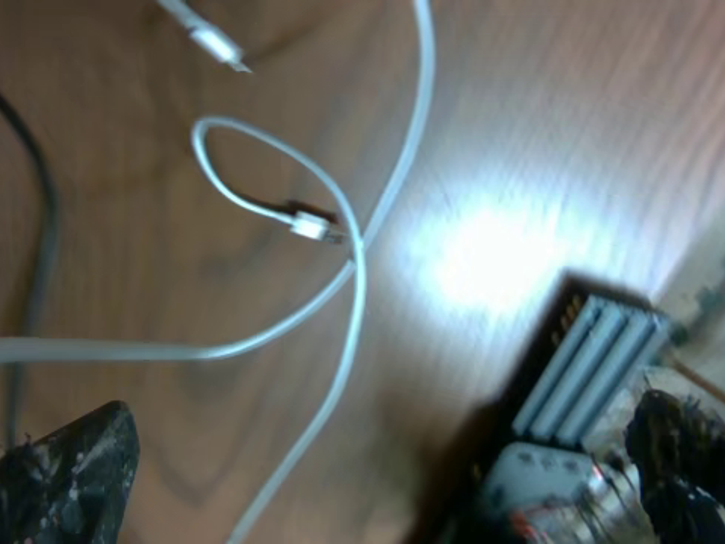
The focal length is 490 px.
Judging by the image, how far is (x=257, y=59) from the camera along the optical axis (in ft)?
0.71

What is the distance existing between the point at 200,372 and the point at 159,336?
3.2 cm

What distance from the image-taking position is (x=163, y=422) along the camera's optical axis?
0.30 meters

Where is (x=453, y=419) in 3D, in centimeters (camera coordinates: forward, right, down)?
(32.2, 6.0, 9.7)

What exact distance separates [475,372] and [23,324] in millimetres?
257

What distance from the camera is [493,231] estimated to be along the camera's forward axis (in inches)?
10.46

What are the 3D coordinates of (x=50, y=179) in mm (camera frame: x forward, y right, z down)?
(231, -146, -43)

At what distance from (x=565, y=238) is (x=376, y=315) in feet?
0.38

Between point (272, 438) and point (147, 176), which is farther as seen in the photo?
point (272, 438)

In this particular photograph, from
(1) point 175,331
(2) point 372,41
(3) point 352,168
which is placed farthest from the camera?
(1) point 175,331

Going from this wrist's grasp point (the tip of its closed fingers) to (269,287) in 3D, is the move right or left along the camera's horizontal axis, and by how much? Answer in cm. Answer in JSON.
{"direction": "left", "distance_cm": 5.2}

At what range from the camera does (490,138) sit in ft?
0.80

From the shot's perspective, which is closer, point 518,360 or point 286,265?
point 286,265

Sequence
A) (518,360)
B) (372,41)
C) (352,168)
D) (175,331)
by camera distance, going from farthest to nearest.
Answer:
(518,360), (175,331), (352,168), (372,41)

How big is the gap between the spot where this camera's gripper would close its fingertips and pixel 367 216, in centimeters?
17.2

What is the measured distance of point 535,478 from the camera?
0.32 metres

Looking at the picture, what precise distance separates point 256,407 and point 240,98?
179mm

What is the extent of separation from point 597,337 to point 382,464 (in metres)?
0.16

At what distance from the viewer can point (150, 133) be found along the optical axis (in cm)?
22.6

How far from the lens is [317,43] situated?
21.7 centimetres

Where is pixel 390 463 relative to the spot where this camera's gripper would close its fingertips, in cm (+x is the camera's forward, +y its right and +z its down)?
(23.9, 1.7, 9.6)

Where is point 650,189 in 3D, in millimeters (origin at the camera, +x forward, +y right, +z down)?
(264, 158, -45)

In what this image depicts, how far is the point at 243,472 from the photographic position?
12.70 inches

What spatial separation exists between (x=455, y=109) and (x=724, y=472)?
0.650 ft

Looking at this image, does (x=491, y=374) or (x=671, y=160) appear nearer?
(x=671, y=160)

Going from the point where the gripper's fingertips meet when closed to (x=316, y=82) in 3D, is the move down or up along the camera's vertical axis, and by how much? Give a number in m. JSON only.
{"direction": "up", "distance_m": 0.121}

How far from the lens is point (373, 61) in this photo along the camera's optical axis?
0.22 m
